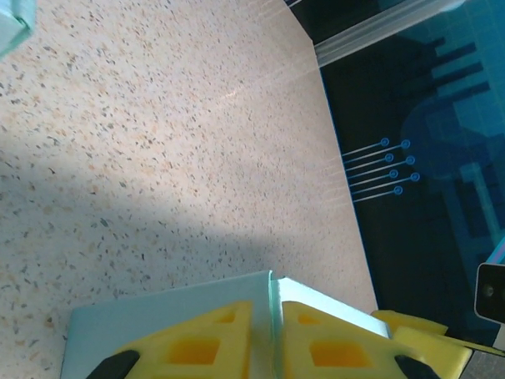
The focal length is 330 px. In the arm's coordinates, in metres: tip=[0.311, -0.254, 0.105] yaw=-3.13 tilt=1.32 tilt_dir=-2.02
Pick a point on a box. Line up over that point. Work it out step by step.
Box: at (274, 292)
Where the gripper would land: (116, 337)
Gap right in the picture ≈ 0.001 m
Gap up in the picture ≈ 0.008 m
Picture right, in the arm's axes = (cos(yaw), sin(yaw)) = (cos(-3.13), sin(-3.13)) = (-1.000, -0.012)
Picture up, in the arm's axes = (-sin(yaw), cos(yaw)) = (0.012, -1.000)
Move = gap right * picture right + gap up * picture up = 0.001 * (-1.000, -0.012) + 0.008 * (0.012, -1.000) = (-0.001, -0.008) m
New position = tip + move = (0.311, -0.254) + (-0.001, -0.008) = (0.310, -0.262) m
Distance to move = sqrt((-0.001)^2 + (-0.008)^2) = 0.008 m
Lined up to begin with (within 0.02 m)? 0.008 < 0.02, so yes
